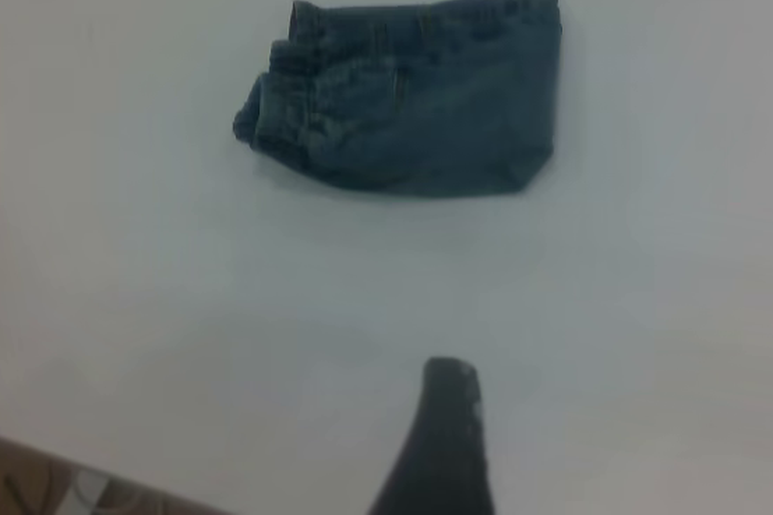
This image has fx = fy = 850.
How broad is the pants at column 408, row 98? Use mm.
About 256 millimetres.
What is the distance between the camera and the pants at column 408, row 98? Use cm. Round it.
About 71 centimetres.
